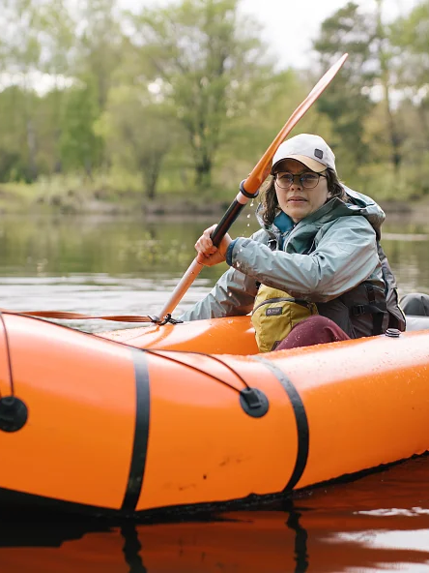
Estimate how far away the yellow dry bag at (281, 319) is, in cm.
380.9
